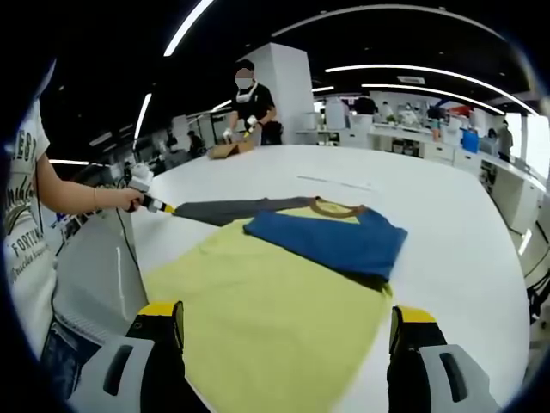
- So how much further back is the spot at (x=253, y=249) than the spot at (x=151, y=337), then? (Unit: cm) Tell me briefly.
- 27.5cm, approximately.
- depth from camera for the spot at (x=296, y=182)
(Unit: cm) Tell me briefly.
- 58.5cm.
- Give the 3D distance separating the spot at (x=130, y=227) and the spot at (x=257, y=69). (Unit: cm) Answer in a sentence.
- My estimate is 341.7cm.
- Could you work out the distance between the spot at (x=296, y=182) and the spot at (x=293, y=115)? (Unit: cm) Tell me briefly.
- About 282.5cm apart.
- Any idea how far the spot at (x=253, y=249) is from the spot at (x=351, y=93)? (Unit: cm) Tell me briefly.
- 610.3cm or so.
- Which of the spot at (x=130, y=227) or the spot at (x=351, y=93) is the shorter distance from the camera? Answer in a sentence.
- Pretty sure it's the spot at (x=130, y=227).
